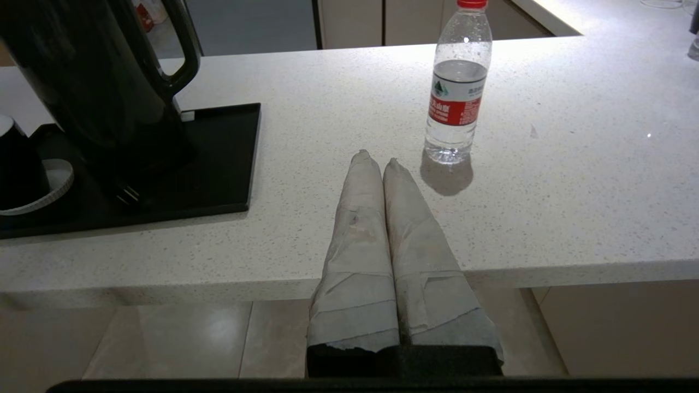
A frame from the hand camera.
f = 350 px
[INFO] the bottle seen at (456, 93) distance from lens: 39.6 cm
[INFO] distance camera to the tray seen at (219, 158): 49.2 cm
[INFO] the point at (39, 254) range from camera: 38.8 cm
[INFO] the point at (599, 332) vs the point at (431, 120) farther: the point at (599, 332)
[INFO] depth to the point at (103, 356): 108.1 cm
